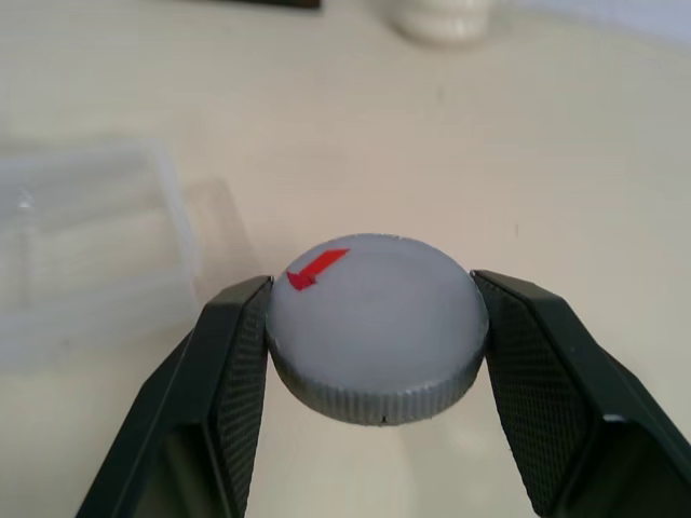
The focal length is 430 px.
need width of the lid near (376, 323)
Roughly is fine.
roughly 5 cm
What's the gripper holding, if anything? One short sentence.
It's holding a round grey cap with ridged sides and a red mark on top.
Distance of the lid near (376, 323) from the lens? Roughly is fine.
roughly 9 cm
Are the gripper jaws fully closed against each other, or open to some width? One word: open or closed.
Open
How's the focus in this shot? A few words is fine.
Foreground fairly sharp, background blurry
